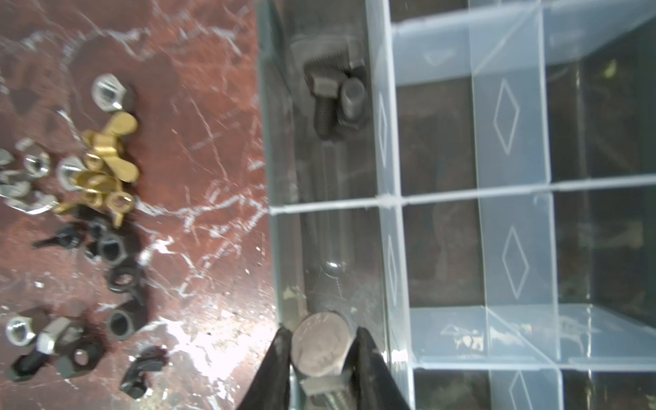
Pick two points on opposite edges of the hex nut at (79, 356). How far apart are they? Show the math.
Physical size ≈ 2.5 cm
Edge pixels: (72, 342), (88, 373)
Apparent size = √((88 − 72)² + (373 − 342)²) = 35 px
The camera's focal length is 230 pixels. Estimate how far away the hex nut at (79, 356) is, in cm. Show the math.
Depth = focal length × physical size / apparent size = 230 × 2.5 / 35 = 16.4 cm
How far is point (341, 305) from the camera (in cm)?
16.8
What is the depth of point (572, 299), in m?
0.151
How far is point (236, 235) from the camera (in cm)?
17.7
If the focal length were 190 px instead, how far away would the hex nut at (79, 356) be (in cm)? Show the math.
Depth = focal length × physical size / apparent size = 190 × 2.5 / 35 = 13.6 cm
